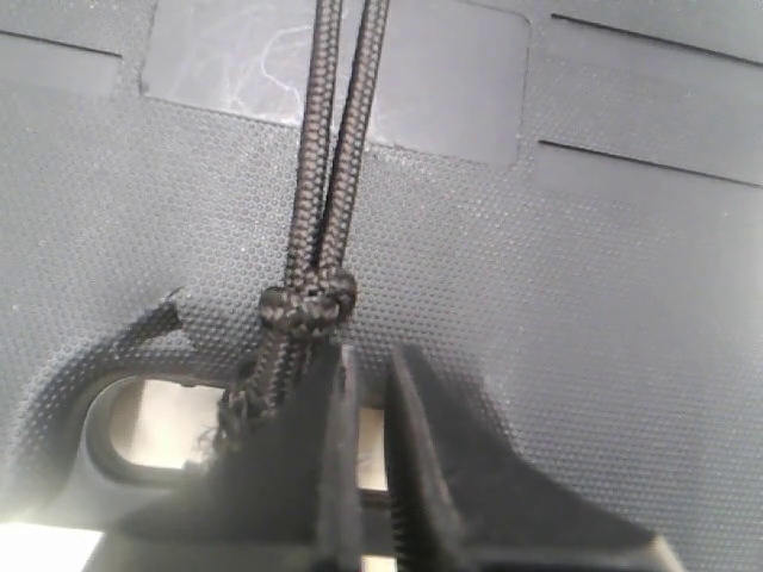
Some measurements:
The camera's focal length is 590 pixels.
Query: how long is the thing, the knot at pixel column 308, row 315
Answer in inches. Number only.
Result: 0.8
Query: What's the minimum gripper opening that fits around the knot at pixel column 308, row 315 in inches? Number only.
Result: 0.4
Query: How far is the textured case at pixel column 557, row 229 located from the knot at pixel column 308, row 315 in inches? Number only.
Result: 2.6
